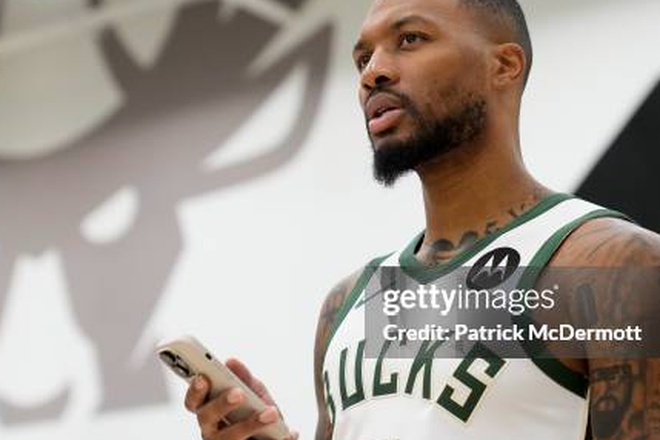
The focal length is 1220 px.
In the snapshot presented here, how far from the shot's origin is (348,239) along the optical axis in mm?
5529

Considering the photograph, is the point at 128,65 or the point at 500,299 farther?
the point at 128,65

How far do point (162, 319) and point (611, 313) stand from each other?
4579mm

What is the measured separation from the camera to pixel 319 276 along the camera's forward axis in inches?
220

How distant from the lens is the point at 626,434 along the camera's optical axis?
1560 mm

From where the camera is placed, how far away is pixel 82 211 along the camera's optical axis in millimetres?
6412

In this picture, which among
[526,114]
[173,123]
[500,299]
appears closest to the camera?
[500,299]

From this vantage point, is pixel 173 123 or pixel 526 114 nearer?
pixel 526 114

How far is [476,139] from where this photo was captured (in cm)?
193

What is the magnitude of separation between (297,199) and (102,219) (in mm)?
1200

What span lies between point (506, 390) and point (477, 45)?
1.92 feet

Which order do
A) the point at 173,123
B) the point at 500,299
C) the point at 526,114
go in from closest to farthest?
the point at 500,299, the point at 526,114, the point at 173,123

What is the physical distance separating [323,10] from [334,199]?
94 cm

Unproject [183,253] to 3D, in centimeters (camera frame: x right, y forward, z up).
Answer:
(-73, 605, -16)

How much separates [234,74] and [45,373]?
6.07ft

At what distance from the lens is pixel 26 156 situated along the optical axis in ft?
22.1

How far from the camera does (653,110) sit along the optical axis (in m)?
4.83

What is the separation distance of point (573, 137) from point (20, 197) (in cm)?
318

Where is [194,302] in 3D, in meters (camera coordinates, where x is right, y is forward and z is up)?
(-0.66, 5.95, -0.40)

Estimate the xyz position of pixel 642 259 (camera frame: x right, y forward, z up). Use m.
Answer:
(0.41, 1.62, -0.05)

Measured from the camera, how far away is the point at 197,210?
606 centimetres

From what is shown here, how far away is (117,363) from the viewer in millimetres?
6090
